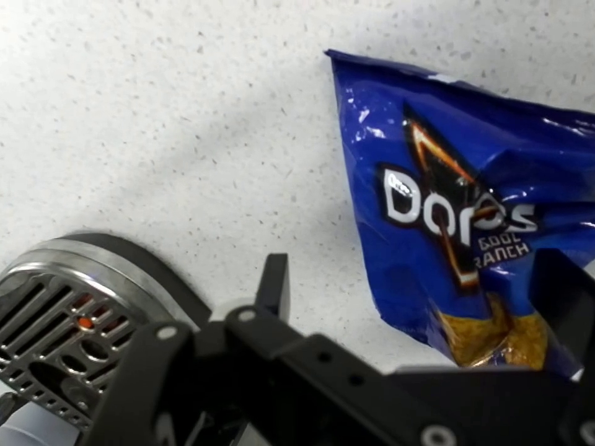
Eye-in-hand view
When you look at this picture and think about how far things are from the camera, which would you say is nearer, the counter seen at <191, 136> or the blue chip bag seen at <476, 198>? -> The blue chip bag.
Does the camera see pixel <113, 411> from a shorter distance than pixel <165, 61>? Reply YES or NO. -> YES.
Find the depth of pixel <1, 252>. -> 13.5 inches.
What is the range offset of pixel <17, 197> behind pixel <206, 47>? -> 3.9 inches.
